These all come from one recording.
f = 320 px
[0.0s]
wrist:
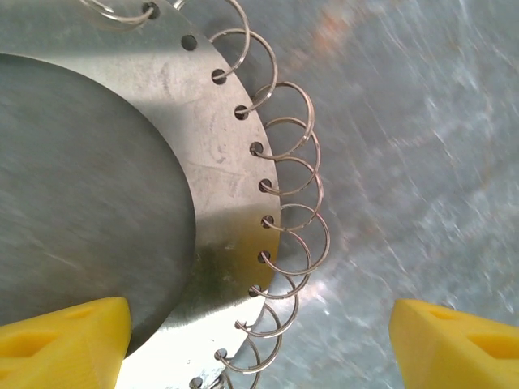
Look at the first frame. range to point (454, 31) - 4.9 inches
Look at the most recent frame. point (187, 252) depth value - 3.9 inches
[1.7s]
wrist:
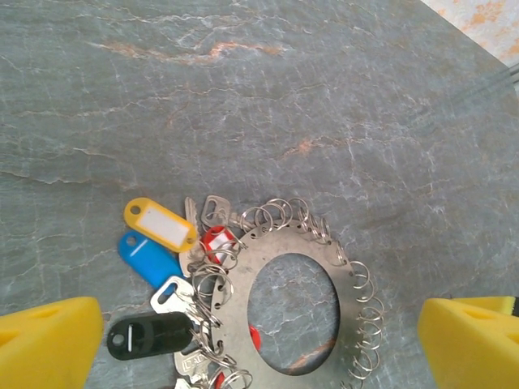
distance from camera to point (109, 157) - 8.0 inches
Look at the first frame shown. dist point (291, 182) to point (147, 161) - 1.8 inches
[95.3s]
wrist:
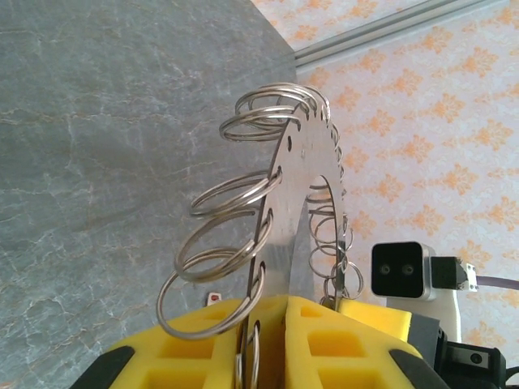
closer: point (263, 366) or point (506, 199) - point (263, 366)
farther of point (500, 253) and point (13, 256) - point (500, 253)
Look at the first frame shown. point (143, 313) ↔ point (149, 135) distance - 2.1 inches
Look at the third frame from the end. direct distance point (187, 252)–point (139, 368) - 1.5 inches
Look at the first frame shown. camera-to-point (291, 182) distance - 4.2 inches
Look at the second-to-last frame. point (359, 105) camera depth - 14.0 inches
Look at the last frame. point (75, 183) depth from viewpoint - 9.9 inches
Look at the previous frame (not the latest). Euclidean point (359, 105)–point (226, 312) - 10.5 inches
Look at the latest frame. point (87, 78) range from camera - 10.8 inches
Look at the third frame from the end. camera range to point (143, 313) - 3.8 inches
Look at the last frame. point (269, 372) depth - 2.9 inches
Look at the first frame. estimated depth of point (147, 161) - 3.5 inches
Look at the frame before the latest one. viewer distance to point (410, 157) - 15.0 inches
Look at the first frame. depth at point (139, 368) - 3.8 inches
